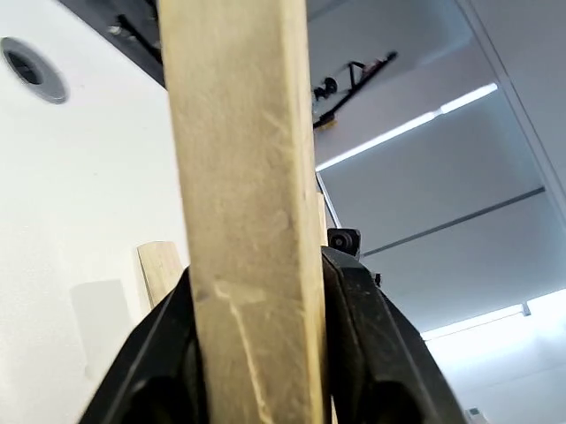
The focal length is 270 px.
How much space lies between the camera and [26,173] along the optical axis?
204mm

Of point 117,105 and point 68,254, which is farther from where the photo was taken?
point 117,105

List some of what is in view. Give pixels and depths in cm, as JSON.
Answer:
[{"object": "leg", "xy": [248, 220], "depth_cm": 5.4}]

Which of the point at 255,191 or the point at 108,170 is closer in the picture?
the point at 255,191

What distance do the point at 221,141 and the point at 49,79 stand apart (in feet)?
1.065

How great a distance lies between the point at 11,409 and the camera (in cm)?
14.0

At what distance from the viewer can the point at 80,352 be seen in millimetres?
190

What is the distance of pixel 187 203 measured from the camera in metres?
0.057

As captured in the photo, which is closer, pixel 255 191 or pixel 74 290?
pixel 255 191

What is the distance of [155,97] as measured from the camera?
0.461 m

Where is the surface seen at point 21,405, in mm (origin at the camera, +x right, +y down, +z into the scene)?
(-147, 98, 146)

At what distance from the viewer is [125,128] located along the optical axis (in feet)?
1.133

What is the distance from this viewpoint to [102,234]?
0.249 metres

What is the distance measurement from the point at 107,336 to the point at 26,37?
0.958 ft

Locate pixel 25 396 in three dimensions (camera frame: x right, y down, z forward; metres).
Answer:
(-0.148, 0.095, 0.150)

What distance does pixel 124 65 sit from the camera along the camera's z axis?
0.404 meters

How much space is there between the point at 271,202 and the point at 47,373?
20.6 cm

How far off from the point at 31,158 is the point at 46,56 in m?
0.135
